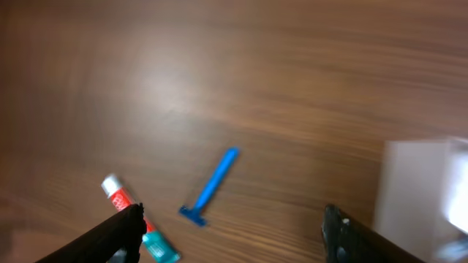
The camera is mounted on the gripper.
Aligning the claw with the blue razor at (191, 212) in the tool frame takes 6 cm to the left and 16 cm down.
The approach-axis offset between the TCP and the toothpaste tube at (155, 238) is 15 cm.
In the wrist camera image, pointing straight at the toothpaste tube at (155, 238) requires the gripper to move down.
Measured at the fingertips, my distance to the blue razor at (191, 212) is 24 cm.
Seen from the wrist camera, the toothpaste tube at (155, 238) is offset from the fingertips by 10 cm to the left.
